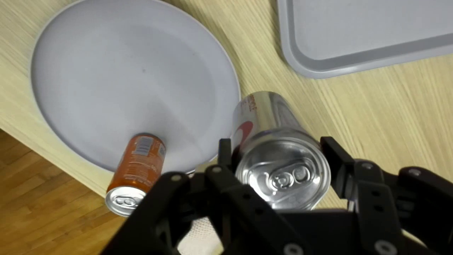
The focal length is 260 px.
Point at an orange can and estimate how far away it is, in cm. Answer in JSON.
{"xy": [141, 159], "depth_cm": 33.2}
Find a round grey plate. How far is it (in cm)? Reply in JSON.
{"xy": [124, 78], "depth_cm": 33.3}
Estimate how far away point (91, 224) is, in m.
1.547
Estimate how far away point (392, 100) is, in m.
0.377
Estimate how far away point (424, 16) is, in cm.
31.4
